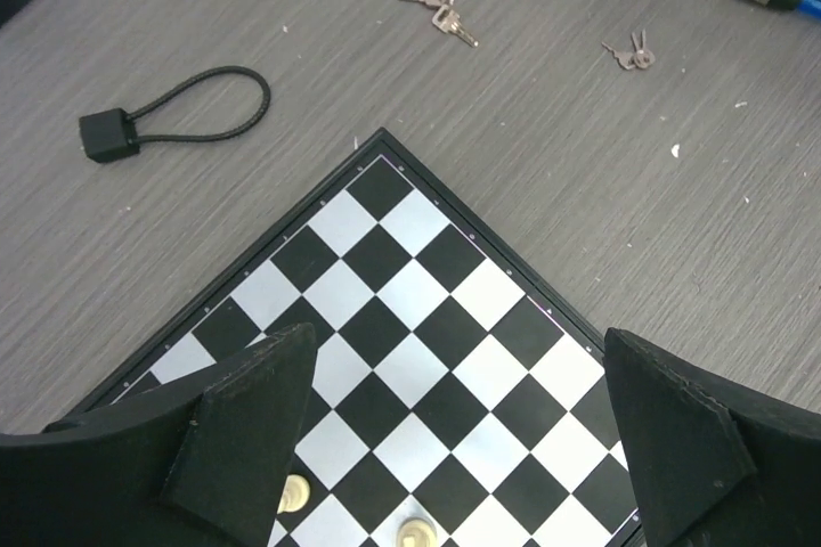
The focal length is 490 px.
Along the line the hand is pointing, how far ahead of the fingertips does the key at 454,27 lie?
About 12.6 in.
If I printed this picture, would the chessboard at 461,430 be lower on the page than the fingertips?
Yes.
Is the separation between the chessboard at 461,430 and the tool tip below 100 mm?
no
